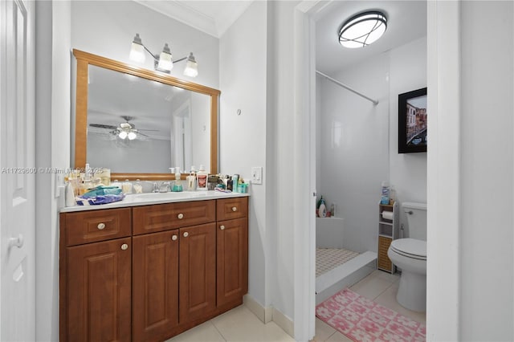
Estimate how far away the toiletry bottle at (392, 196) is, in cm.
246.3
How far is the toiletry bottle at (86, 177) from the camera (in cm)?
138.4
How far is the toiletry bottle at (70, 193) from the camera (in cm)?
112.5
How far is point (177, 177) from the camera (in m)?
1.848
